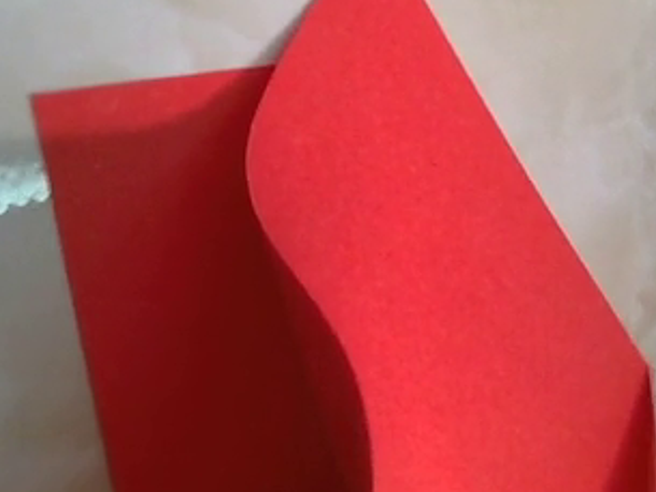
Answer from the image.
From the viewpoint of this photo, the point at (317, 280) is 9 cm away.
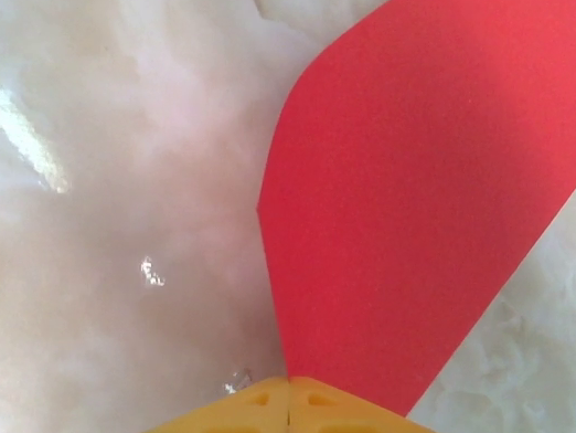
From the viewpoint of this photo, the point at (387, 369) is 14 cm away.
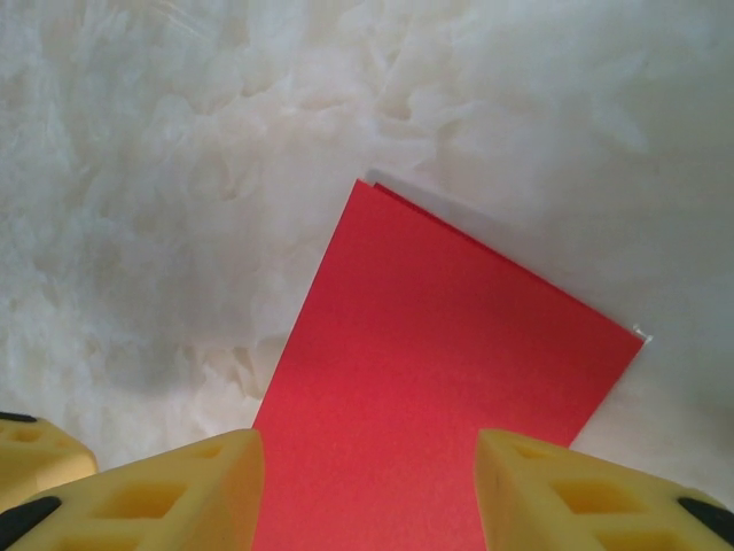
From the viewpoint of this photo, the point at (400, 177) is 15 cm away.
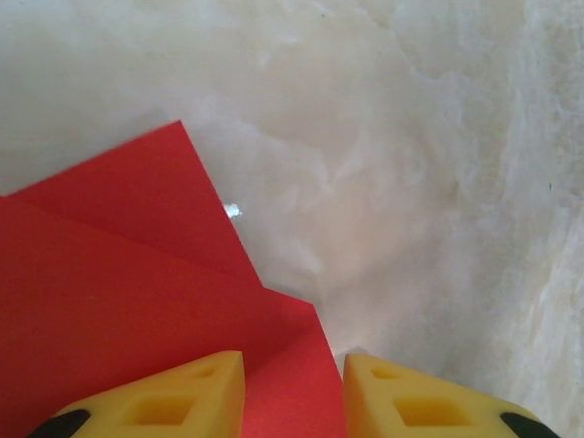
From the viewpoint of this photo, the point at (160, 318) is 9 cm away.
